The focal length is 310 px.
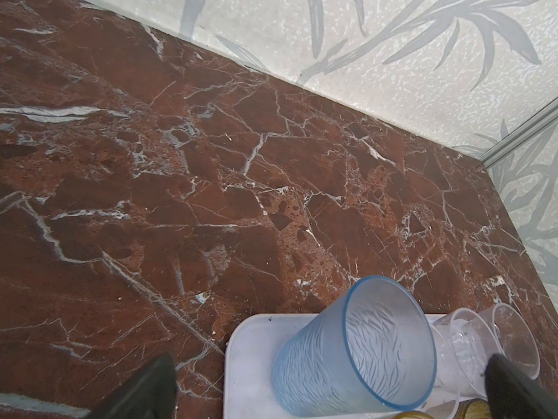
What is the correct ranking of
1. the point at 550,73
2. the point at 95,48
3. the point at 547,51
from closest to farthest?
the point at 95,48 → the point at 547,51 → the point at 550,73

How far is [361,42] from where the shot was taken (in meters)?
0.530

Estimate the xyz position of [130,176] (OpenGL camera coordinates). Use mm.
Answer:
(-147, 33, -348)

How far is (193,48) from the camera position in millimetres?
483

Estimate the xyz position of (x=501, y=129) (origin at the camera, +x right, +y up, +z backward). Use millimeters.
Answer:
(597, 200, -724)

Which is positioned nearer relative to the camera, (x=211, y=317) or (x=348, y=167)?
(x=211, y=317)

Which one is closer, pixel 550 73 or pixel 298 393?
pixel 298 393

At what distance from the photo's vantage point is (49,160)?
12.82 inches

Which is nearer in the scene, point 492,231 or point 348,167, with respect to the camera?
point 348,167

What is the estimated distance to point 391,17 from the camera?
49.4cm

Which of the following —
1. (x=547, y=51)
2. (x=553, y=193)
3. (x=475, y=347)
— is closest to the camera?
(x=475, y=347)

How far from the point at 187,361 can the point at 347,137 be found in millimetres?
409

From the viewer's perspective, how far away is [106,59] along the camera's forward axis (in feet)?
1.339

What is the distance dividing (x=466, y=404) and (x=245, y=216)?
0.300 meters

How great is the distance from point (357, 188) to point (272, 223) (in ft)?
0.574

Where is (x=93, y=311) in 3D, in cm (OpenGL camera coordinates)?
(-14.4, -7.6, -28.1)

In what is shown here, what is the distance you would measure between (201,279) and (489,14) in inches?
24.57

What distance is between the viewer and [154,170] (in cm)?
36.3

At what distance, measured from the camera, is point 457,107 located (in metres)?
0.661

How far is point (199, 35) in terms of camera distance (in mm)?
516

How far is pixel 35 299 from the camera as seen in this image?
0.892 ft

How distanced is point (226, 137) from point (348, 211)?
0.200 m

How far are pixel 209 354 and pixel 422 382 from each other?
0.185m
